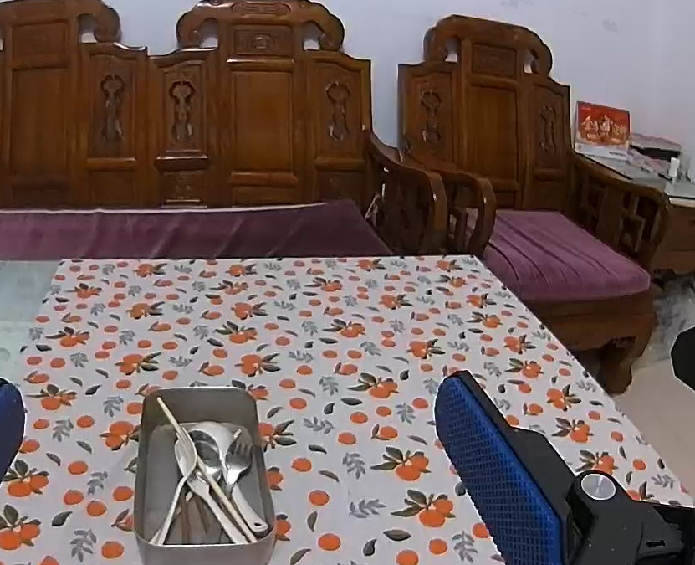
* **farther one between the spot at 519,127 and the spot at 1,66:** the spot at 519,127
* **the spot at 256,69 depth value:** 1.46 m
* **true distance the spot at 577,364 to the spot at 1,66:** 1.72 m
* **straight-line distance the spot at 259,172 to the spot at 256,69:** 0.32 m
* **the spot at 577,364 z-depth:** 0.76 m
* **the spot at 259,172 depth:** 1.53 m
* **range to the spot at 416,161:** 1.36 m
